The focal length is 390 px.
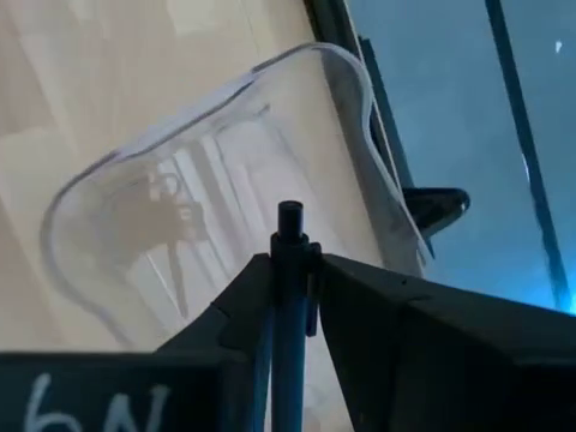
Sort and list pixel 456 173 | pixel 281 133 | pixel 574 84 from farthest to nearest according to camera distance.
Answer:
pixel 574 84, pixel 456 173, pixel 281 133

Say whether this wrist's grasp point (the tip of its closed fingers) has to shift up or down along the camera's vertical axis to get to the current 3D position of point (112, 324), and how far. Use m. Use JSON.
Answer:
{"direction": "down", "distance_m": 0.054}

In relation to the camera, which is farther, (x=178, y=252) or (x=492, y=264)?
(x=492, y=264)

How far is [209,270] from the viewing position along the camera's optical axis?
0.885ft

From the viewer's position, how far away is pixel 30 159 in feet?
0.728

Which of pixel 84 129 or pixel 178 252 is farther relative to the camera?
pixel 178 252

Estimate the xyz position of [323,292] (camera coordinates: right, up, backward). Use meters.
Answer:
(0.008, -0.019, -0.096)

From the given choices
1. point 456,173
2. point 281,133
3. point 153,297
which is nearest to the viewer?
point 153,297

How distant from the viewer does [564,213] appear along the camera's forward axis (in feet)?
5.571

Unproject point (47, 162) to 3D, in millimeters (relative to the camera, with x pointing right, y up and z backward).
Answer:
(-148, 33, -226)

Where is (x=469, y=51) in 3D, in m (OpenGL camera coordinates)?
(0.644, 0.589, -1.438)

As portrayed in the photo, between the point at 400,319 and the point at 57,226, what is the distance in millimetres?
232

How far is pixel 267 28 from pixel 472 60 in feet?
4.630

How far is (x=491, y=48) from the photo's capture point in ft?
4.850

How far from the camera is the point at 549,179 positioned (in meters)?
1.648

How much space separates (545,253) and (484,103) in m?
0.678

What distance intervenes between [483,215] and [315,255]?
5.225 ft

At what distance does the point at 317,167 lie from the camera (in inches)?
11.73

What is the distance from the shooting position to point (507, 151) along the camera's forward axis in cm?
154.8

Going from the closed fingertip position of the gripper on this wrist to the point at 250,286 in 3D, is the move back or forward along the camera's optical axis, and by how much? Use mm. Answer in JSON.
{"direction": "back", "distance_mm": 23}

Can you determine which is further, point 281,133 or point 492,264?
point 492,264

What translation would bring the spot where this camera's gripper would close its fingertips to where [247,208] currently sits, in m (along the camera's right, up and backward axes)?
(-0.030, 0.023, -0.169)

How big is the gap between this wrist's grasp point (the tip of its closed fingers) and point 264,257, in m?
0.009

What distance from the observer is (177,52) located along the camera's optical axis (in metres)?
0.253

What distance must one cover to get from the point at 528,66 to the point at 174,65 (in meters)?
1.703

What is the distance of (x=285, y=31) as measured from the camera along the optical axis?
28.2cm

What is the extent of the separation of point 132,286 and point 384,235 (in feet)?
0.642
